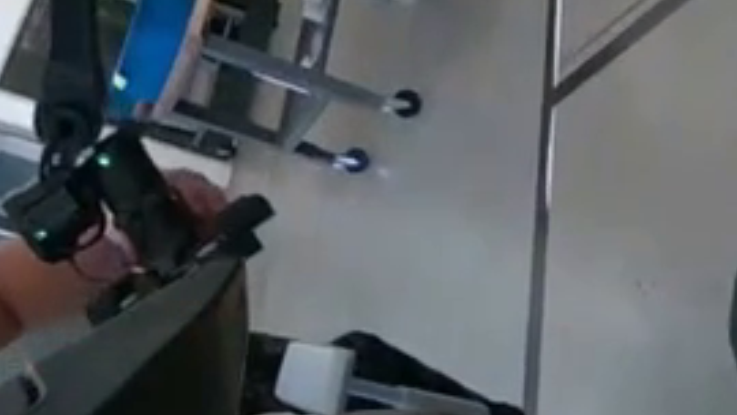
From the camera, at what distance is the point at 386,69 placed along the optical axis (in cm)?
436.7

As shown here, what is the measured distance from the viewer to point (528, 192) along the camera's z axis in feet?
8.646

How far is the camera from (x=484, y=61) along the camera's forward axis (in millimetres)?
3274

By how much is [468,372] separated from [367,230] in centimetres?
139.4

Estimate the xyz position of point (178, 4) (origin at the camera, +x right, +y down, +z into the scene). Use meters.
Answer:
(-0.741, -0.803, 3.494)

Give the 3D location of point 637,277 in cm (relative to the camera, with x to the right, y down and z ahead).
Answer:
(61.4, 15.7, 200.1)

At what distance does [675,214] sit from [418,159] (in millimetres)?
1733

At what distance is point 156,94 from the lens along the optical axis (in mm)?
3478

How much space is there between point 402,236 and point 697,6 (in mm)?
1674

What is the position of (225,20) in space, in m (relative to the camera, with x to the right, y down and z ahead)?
(-0.599, -0.791, 3.740)

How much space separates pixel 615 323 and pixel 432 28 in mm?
2207

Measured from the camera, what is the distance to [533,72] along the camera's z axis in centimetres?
284.2

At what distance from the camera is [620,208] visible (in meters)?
2.139

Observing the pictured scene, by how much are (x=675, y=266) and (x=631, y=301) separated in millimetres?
157

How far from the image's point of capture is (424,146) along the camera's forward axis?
3.598m

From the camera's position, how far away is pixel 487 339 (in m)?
2.608

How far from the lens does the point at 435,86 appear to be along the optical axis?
367.6cm

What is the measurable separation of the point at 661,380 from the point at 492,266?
3.074ft
